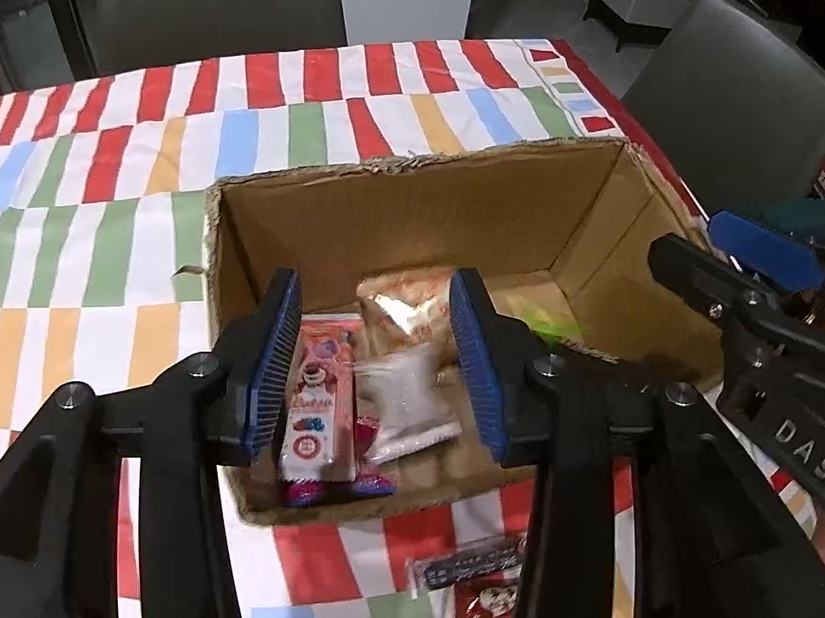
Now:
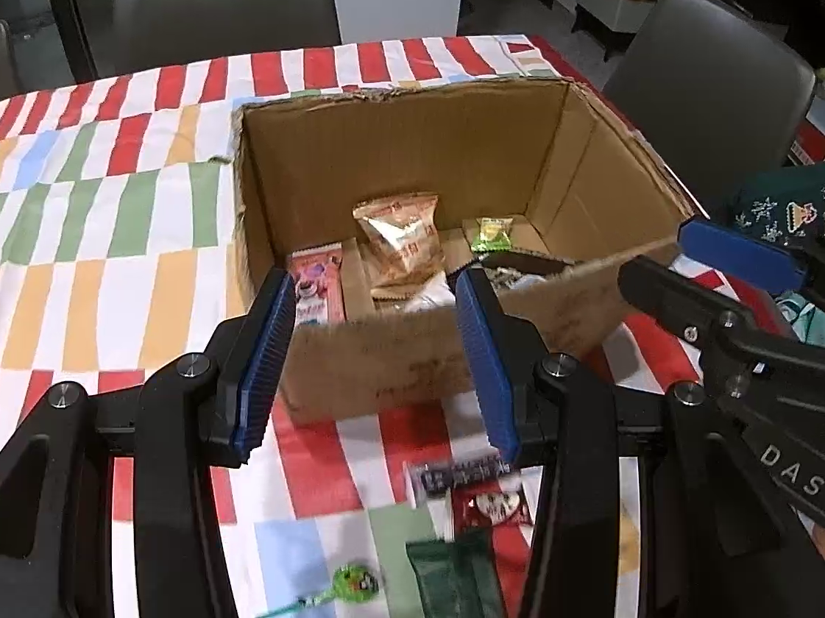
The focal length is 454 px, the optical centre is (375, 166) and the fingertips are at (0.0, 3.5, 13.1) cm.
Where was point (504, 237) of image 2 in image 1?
[526, 301]
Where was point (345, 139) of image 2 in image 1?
[349, 209]
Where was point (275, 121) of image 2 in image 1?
[263, 195]
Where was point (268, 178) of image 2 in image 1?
[254, 250]
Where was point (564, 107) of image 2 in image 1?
[613, 170]
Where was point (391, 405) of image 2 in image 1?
[395, 511]
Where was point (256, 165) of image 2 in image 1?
[239, 239]
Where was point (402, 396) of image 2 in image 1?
[407, 503]
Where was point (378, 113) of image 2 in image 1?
[392, 184]
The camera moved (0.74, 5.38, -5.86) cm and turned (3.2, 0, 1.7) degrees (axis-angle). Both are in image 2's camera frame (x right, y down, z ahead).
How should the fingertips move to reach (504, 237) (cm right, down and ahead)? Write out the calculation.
Match in image 1: (526, 301)
Lens distortion: too large to triangulate
Depth ≈ 36.1 cm
Right of the camera ≈ 10.7 cm
Down from the camera ≈ 5.9 cm
From the fingertips = (right, down, depth) − fingertips = (10.7, 5.9, 36.1) − (0.0, 3.5, 13.1) = (10.7, 2.4, 23.0) cm
Would the fingertips close on that exact spot? no
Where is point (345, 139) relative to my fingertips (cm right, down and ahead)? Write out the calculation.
Match in image 1: (349, 209)
Lens distortion: small
Corrected for the turn = (349, 209) rotated by (-3.2, 0, -1.7) degrees = (350, 236)
Disparity in y = 236 − 139 = 97 px
Pixels from centre = 236 − 166 = 70 px
Depth = (focal length × move down − pixels from centre × move ahead) / disparity = (454 × 5.38 − 70 × (-5.86)) / 97 = (2442.52 − (-410.2)) / 97 = 2852.72 / 97 = 29.4 cm
Right of the camera = (x − centre x) × depth / focal length = (345 − 375) × 29.4 / 454 = -1.9 cm
Down from the camera = (y − centre y) × depth / focal length = (139 − 166) × 29.4 / 454 = -1.7 cm
From the fingertips = (right, down, depth) − fingertips = (-1.9, -1.7, 29.4) − (0.0, 3.5, 13.1) = (-1.9, -5.2, 16.3) cm
Would the fingertips close on that exact spot? no
